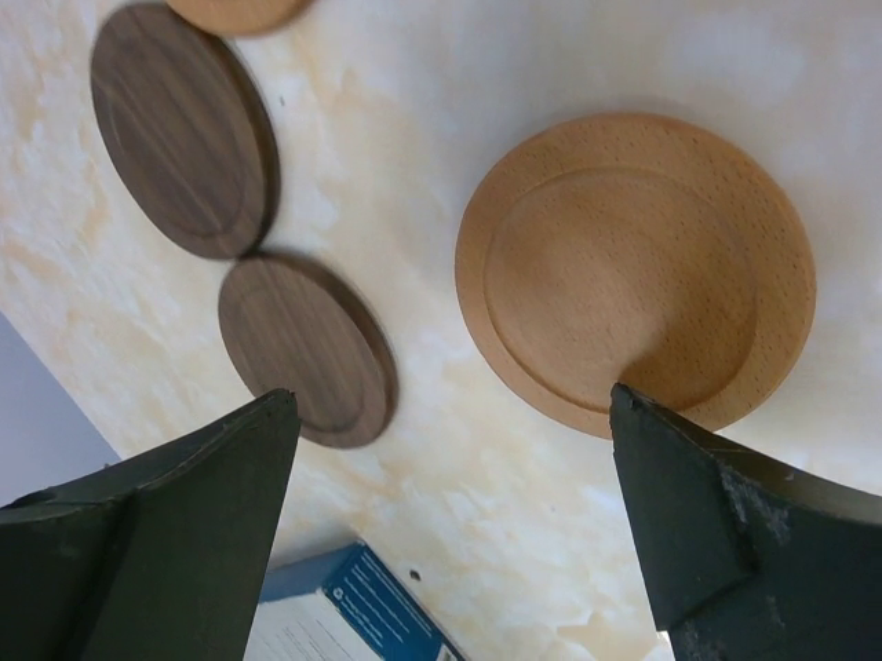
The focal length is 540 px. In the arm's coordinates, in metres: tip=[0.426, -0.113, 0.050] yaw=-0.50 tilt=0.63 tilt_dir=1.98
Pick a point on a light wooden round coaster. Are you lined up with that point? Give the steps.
Light wooden round coaster: at (631, 254)
Where the gripper would land if lowered straight down: (487, 363)
Gap right in the image ≈ 0.038 m
Gap up in the image ≈ 0.043 m
Image right, in the arm's axes = (cos(yaw), sin(yaw)) = (cos(-0.50), sin(-0.50)) = (0.878, -0.479)
Image up, in the arm's axes = (-sin(yaw), cos(yaw)) = (0.479, 0.878)
Move = gap right × image right + gap up × image up = 0.038 × (0.878, -0.479) + 0.043 × (0.479, 0.878) = (0.054, 0.020) m
New position = tip + move = (0.426, -0.113) + (0.054, 0.020) = (0.480, -0.093) m
Length of the move = √(0.054² + 0.020²) = 0.058 m
Lined up (within 0.02 m)? 0.058 ≥ 0.02, so no
